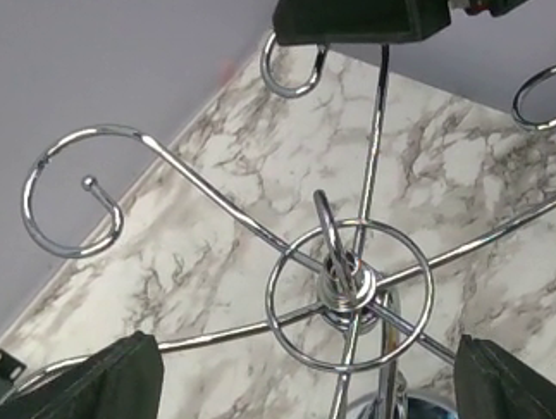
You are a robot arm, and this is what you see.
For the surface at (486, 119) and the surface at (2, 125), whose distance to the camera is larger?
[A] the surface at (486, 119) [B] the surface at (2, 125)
[A] the surface at (486, 119)
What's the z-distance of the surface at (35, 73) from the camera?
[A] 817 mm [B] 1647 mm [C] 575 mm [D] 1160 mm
[C] 575 mm
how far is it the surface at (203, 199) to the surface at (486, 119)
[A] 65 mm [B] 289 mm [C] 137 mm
[B] 289 mm
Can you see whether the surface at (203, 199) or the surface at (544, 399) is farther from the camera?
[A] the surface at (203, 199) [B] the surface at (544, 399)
[A] the surface at (203, 199)
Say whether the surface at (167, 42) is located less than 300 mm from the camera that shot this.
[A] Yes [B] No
[B] No
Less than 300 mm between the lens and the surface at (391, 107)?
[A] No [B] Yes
[A] No
